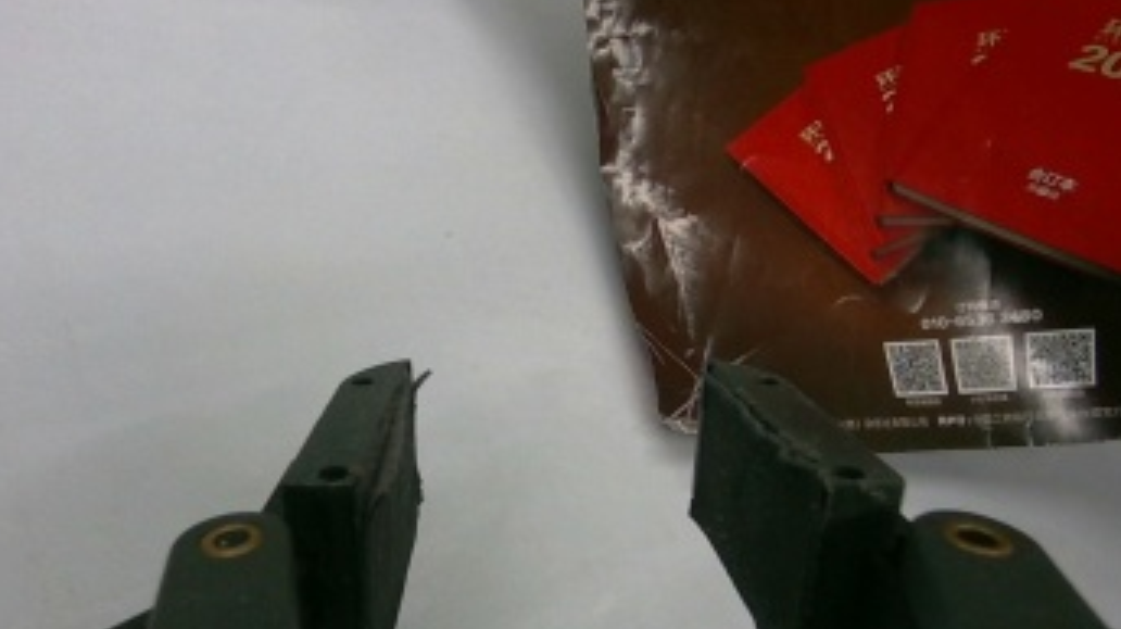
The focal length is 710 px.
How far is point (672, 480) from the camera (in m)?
0.175
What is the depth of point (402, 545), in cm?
8.9
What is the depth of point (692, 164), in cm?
20.7
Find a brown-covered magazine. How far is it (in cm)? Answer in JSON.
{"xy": [998, 350], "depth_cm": 18.6}
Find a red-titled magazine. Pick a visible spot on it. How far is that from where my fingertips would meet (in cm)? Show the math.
Where the fingertips would meet: at (561, 412), depth ≈ 11.4 cm
Red-titled magazine: at (783, 148), depth ≈ 20.2 cm
Forward = object depth - fingertip depth = 20.2 - 11.4 = 8.8 cm
Right of the fingertips ≈ 7.1 cm
Down from the fingertips ≈ -7.0 cm
Distance = √(forward² + right² + down²) = √(8.8² + 7.1² + (-7.0)²) = 13.3 cm
